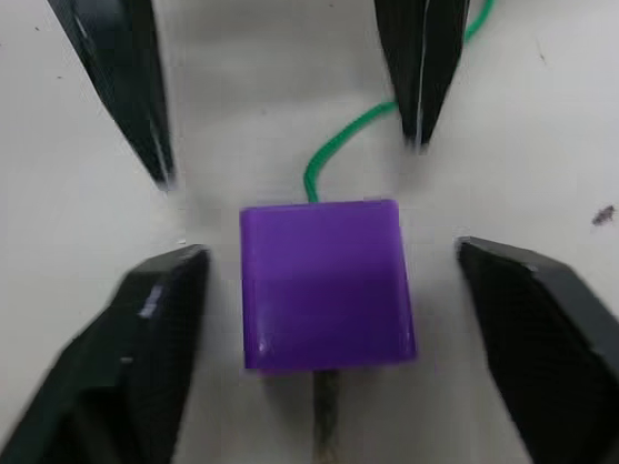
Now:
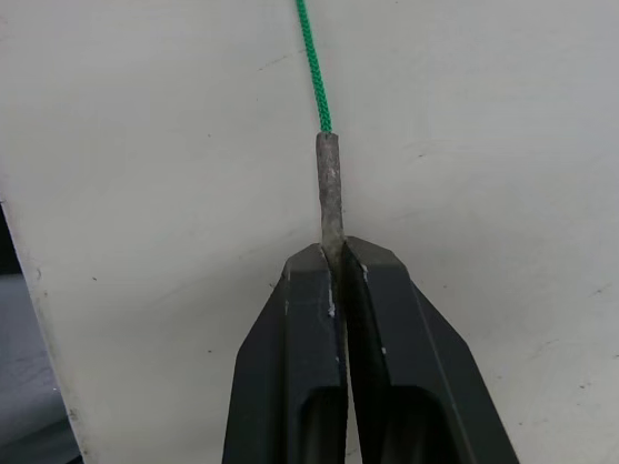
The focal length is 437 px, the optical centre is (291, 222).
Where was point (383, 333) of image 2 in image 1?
on the gripper
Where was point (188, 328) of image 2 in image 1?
out of view
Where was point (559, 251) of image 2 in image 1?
out of view
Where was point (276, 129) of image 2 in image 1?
out of view
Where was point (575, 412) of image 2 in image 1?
out of view
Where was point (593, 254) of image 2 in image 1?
out of view
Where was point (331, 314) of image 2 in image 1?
on the gripper
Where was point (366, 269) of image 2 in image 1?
on the gripper
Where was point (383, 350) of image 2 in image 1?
on the gripper
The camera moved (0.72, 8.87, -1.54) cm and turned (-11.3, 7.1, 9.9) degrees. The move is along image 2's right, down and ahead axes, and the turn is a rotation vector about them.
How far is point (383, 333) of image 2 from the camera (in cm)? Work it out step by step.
Same point in image 1: it moves with the camera, so can't triangulate
Estimated depth ~ 6.5 cm
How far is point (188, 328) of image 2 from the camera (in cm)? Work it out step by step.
Same point in image 1: out of view, so can't triangulate
Estimated depth ~ 10.5 cm
